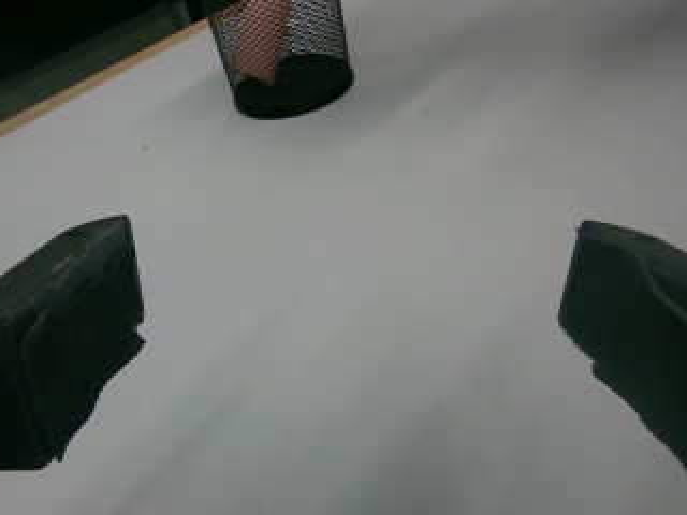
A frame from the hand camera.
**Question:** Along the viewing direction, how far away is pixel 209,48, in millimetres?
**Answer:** roughly 413 millimetres

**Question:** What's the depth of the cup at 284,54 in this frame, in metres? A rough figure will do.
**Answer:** roughly 0.31 metres

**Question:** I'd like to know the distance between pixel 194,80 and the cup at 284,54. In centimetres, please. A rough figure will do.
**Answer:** roughly 10 centimetres

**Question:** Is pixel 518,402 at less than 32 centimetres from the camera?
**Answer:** yes

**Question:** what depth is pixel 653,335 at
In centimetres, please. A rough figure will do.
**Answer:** roughly 7 centimetres

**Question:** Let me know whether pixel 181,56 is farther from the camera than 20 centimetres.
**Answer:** yes

